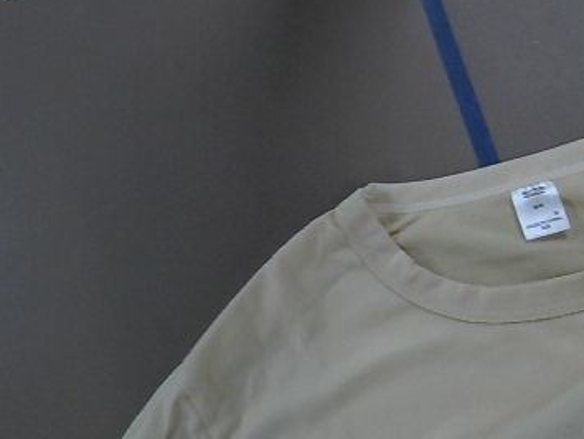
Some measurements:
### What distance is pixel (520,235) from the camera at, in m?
It's roughly 0.371 m from the lens.

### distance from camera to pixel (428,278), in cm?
Pixel (428,278) sits about 37.9 cm away.

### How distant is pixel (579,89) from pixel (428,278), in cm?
approx 11.9 cm

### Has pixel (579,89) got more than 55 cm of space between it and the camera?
Nope

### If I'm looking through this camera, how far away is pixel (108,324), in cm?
42.4 cm.

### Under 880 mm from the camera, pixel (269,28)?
Yep

